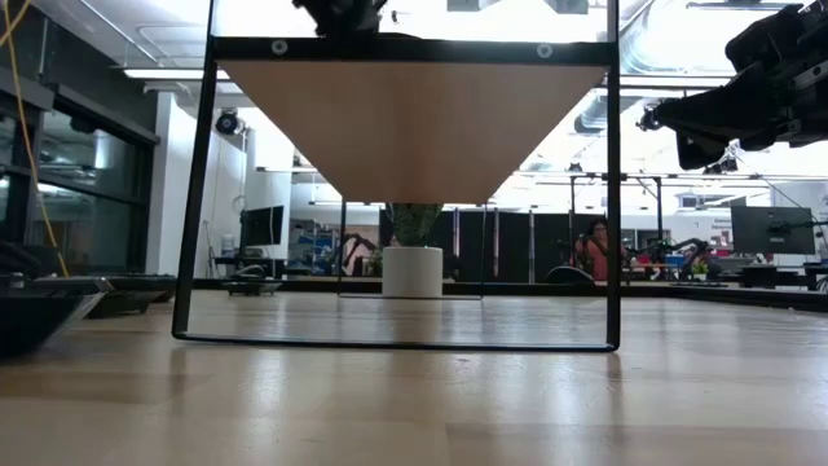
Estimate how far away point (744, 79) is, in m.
0.357
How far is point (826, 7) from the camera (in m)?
0.345
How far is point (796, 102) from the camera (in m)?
0.351
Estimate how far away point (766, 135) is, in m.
0.374
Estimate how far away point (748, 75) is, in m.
0.354
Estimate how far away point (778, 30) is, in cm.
36.2
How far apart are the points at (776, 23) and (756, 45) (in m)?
0.021
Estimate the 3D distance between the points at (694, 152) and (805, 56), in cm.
12.6
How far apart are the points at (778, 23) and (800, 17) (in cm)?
1.9
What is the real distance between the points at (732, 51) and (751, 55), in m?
0.020
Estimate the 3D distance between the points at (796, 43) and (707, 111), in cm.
7.0
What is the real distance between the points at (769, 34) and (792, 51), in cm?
2.3
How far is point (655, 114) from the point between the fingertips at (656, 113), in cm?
0.2
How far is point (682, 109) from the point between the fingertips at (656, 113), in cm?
2.0
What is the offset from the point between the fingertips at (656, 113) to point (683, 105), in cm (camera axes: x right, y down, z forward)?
1.8, -0.4, -1.0
